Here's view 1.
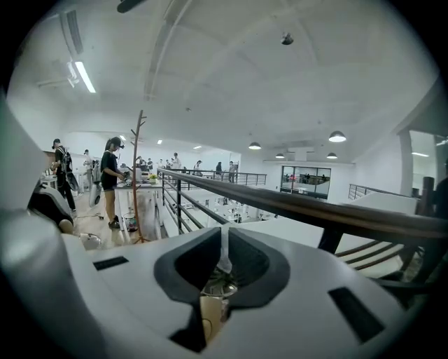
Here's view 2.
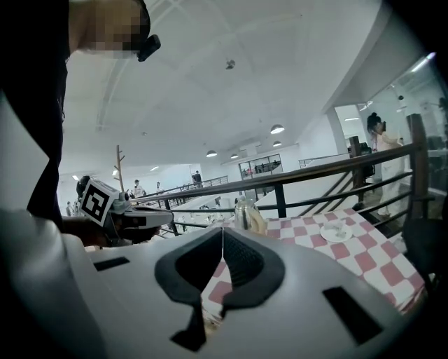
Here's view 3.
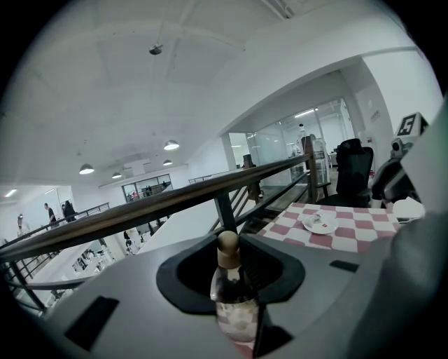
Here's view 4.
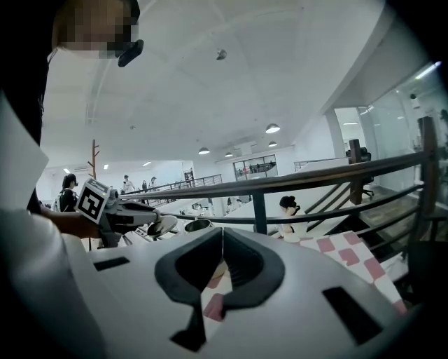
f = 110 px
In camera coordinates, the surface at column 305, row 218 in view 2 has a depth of 0.53 m.
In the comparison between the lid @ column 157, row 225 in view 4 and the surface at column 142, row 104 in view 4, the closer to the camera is the lid @ column 157, row 225 in view 4.
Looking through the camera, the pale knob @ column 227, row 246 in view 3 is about 0.09 m away.
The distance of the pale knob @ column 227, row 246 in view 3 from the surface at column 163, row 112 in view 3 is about 4.11 m.
